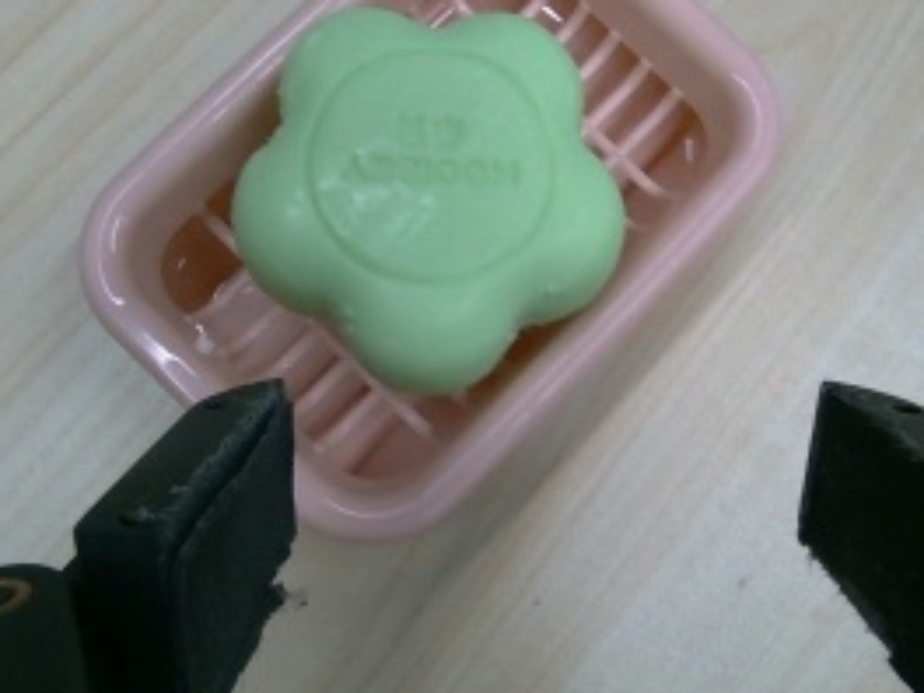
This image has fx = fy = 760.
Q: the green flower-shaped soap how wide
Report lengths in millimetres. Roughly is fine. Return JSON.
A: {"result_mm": 62}
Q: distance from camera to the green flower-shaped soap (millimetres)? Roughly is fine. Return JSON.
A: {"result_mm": 118}
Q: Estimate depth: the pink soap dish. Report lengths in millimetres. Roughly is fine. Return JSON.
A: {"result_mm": 158}
